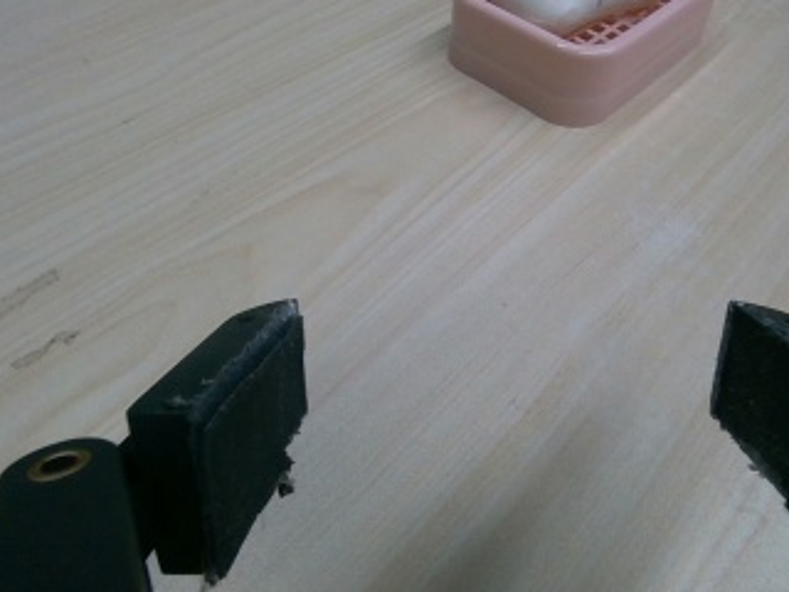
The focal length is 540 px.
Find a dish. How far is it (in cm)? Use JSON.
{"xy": [583, 60], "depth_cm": 21.1}
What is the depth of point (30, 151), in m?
0.21
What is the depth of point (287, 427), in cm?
8.9
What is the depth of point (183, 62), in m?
0.25
